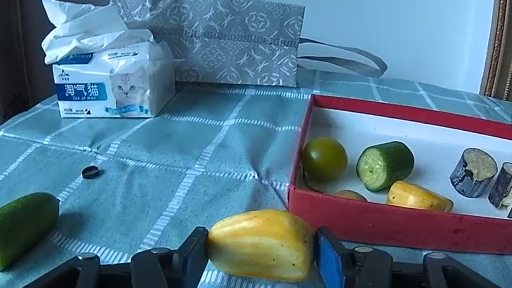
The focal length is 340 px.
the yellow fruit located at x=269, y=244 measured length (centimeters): 4.5
